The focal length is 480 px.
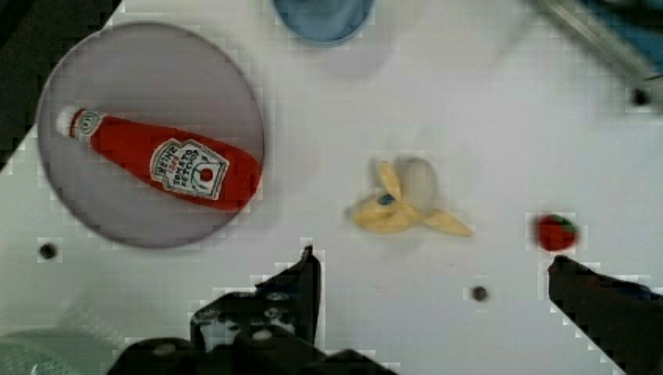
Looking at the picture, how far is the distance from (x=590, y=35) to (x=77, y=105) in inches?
23.33

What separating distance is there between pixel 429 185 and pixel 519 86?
0.537ft

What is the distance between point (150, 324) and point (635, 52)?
64.1cm

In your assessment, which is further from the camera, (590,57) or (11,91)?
(11,91)

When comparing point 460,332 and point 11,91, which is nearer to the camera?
point 460,332

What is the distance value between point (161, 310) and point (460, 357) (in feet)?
1.112

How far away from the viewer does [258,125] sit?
56.2cm

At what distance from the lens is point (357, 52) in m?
0.579

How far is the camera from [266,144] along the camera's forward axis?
566 millimetres

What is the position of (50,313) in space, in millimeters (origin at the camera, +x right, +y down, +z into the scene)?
(-321, 146, 538)

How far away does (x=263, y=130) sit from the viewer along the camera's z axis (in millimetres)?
566

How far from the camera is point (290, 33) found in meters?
0.569

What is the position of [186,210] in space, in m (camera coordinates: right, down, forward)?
(-0.174, 0.032, 0.552)

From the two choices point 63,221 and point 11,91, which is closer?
point 63,221

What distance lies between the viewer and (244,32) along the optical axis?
56.8 cm

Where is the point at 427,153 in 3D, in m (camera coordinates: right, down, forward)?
(0.105, -0.034, 0.572)

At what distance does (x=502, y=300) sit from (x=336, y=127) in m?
0.276

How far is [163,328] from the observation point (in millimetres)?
540

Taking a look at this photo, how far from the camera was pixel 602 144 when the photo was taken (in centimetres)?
57.3

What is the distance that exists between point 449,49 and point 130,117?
0.379 m

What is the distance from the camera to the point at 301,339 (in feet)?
0.329
